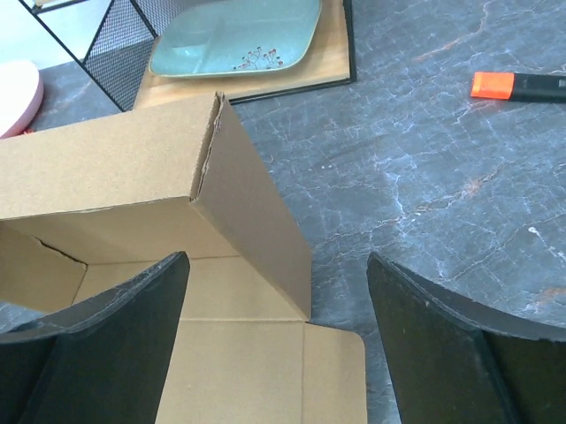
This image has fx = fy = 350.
If arms enter from the left and right edges of the photo and the nearer arm always does the grasp, should the right arm take the box @ (107, 194)? No.
If this photo were cropped to just its left half, would most of the box @ (107, 194) survive the crop? Yes.
